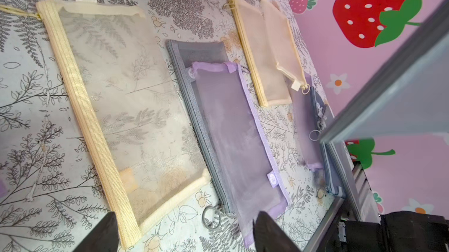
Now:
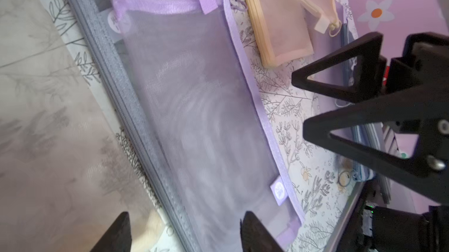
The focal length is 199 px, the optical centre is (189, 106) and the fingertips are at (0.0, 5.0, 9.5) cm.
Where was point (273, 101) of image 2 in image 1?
[267, 128]
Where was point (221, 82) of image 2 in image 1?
[238, 110]
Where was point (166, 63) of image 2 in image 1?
[213, 95]
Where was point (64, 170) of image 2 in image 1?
[168, 137]
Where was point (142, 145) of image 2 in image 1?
[201, 133]
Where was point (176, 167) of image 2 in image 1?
[217, 150]
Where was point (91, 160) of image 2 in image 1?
[178, 135]
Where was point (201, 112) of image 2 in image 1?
[229, 124]
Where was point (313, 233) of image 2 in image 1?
[299, 226]
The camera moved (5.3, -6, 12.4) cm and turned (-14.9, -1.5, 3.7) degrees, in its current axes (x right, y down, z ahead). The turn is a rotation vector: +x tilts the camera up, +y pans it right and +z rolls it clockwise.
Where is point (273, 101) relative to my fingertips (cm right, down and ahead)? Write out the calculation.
In image 1: (267, 128)
Lens distortion: small, but non-square pixels can throw off triangulation
Depth by eye ≈ 23.3 cm
Right of the camera = (x - centre x) × depth / focal length = (273 - 189) × 23.3 / 199 = 9.8 cm
Down from the camera = (y - centre y) × depth / focal length = (101 - 106) × 23.3 / 199 = -0.6 cm
From the fingertips = (right, down, depth) - fingertips = (9.8, -0.6, 23.3) - (0.0, 5.0, 9.5) = (9.8, -5.6, 13.8) cm
If I closed now, would that point be between the fingertips? no
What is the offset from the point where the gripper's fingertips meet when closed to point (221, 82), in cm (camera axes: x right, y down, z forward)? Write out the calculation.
In image 1: (238, 110)
Lens distortion: small
With the camera's turn undone = (238, 110) rotated by (14.9, 1.5, -3.7) degrees = (244, 54)
Disparity in y = 54 - 82 = -28 px
Pixels from centre = 54 - 106 = -52 px
Depth = (focal length × move down - pixels from centre × move ahead) / disparity = (199 × (-6) - (-52) × 12.4) / (-28) = (-1194 - (-644.8)) / (-28) = -549.2 / (-28) = 19.6 cm
Right of the camera ≈ 3.1 cm
Down from the camera ≈ -2.2 cm
From the fingertips = (right, down, depth) - fingertips = (3.1, -2.2, 19.6) - (0.0, 5.0, 9.5) = (3.1, -7.2, 10.1) cm
If I closed now, would that point be between the fingertips? no
